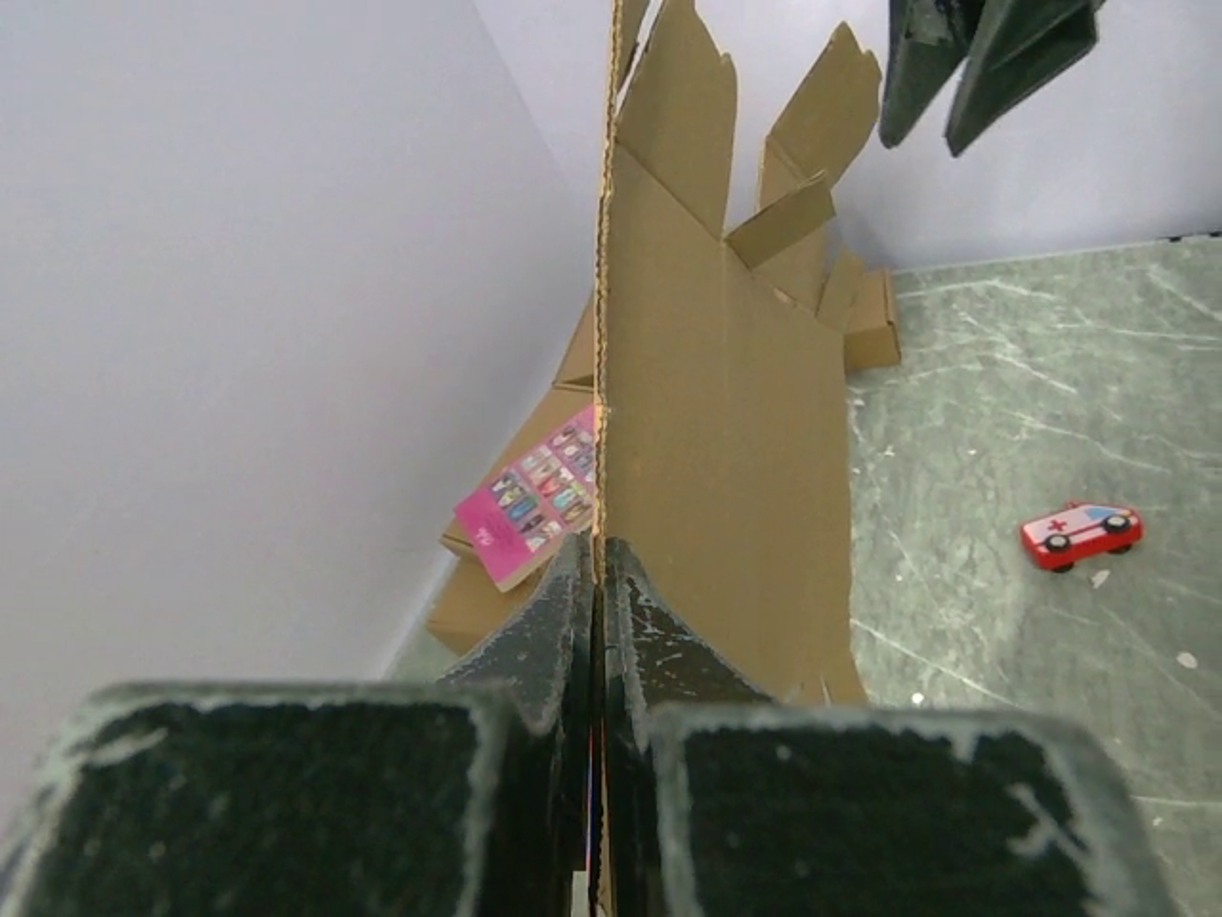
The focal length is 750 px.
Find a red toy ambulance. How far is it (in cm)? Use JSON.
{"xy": [1058, 539], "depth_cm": 51.7}
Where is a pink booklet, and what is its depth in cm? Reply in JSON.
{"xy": [520, 516], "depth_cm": 65.7}
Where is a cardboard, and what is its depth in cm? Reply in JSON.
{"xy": [562, 402], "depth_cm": 75.7}
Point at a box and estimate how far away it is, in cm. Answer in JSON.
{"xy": [871, 342], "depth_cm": 71.1}
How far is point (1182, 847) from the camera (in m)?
0.400
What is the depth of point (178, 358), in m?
0.578
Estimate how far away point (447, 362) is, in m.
0.813
